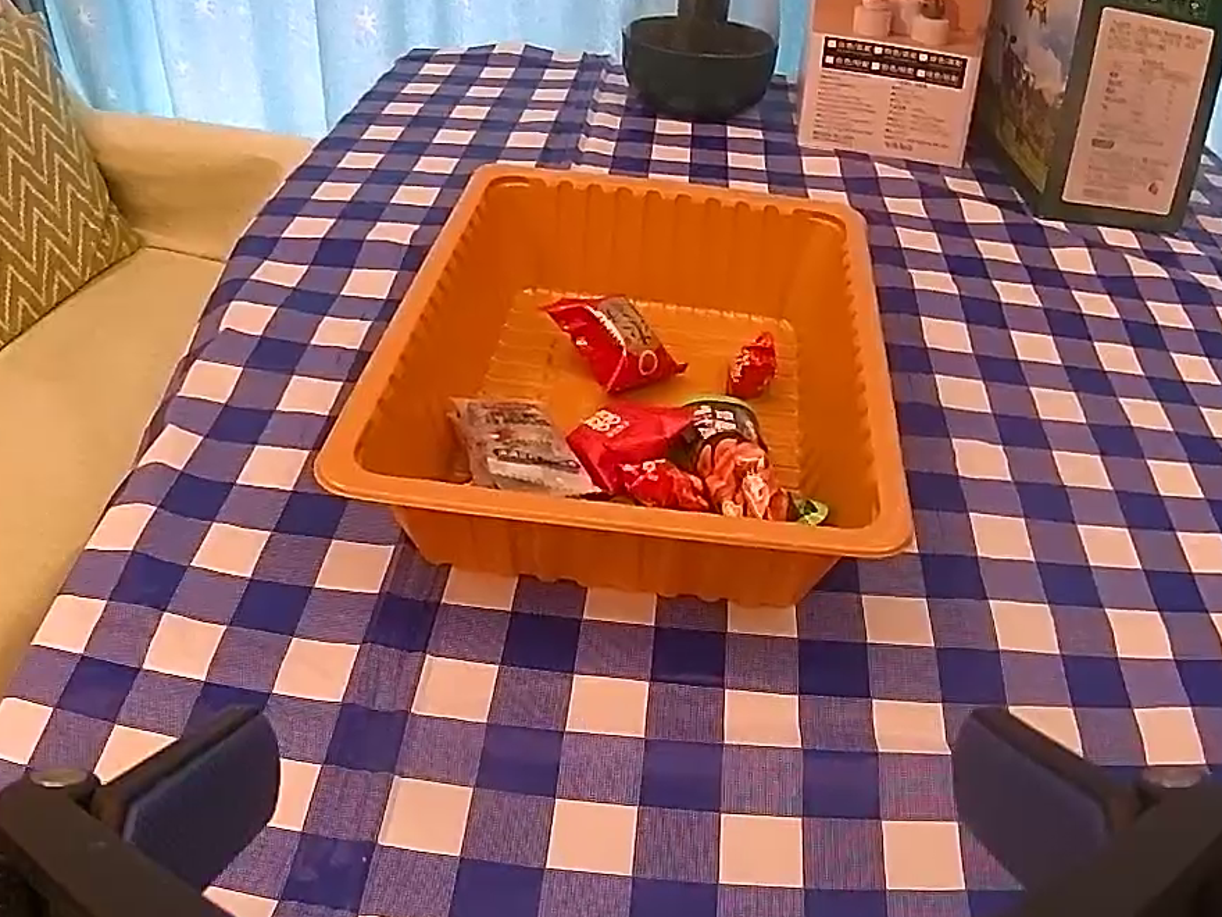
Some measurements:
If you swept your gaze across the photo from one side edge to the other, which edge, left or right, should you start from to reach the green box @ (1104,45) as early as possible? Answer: right
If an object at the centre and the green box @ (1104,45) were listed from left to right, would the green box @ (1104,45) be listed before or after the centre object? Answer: after
